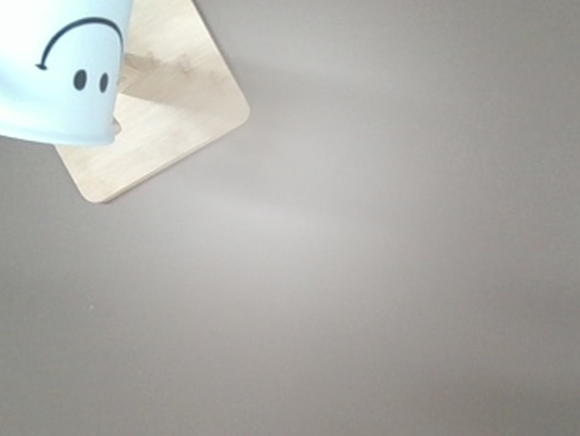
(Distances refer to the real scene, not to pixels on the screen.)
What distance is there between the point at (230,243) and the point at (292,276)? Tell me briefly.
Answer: Roughly 6.0 centimeters in a straight line.
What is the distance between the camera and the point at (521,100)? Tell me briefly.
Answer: 54.3 centimeters.
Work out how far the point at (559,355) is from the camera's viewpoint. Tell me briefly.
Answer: Around 53.6 centimeters.
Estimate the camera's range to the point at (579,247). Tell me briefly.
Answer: Depth: 53.4 centimeters.
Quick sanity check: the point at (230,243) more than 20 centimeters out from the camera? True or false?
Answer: True
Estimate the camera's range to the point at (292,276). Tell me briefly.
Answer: Its depth is about 57.5 centimeters.
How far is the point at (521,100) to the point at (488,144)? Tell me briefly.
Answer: It comes to 4.5 centimeters.
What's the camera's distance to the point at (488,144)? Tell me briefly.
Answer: That's 54.7 centimeters.
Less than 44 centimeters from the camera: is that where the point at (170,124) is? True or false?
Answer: False
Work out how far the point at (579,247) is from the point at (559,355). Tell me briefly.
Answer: They're about 9.2 centimeters apart.
